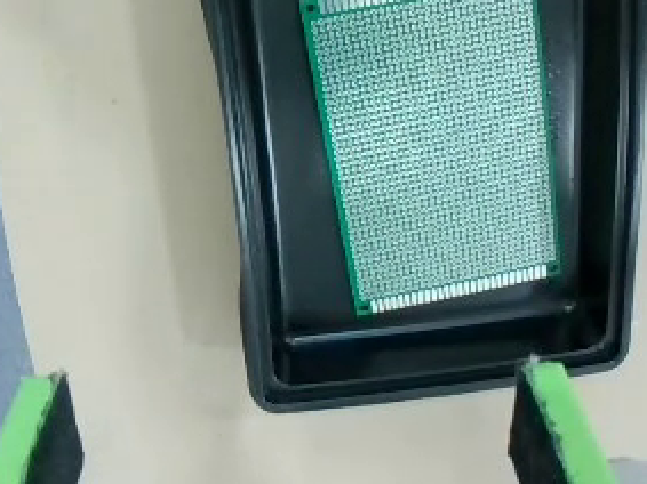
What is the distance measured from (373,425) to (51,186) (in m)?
0.16

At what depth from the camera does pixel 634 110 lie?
251mm

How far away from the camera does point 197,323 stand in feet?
1.01

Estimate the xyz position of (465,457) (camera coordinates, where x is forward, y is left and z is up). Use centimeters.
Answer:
(34.7, -6.1, -9.5)

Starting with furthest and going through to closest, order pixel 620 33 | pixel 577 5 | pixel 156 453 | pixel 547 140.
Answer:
pixel 156 453
pixel 547 140
pixel 577 5
pixel 620 33

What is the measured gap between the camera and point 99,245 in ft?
0.96

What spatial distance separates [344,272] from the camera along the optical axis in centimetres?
30.1

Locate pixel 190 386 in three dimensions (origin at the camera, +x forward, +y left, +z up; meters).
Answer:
(0.320, 0.052, -0.058)

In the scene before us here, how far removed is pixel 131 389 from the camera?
31.9 cm

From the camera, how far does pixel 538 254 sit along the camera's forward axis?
30.5 cm

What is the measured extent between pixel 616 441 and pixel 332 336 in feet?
0.48

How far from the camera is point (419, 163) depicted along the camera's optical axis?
286 millimetres

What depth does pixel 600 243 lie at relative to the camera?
28.5 centimetres

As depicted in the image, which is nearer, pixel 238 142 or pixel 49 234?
pixel 238 142

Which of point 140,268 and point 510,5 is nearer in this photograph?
point 510,5

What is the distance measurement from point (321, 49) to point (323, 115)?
0.075 ft

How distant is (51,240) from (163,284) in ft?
0.14

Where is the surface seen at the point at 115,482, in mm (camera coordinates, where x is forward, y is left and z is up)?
(339, 88, -106)

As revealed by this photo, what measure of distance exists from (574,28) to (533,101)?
0.097 feet

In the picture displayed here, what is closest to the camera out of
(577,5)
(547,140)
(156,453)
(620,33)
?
(620,33)

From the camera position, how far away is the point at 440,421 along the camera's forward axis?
13.28 inches

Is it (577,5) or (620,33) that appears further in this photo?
(577,5)
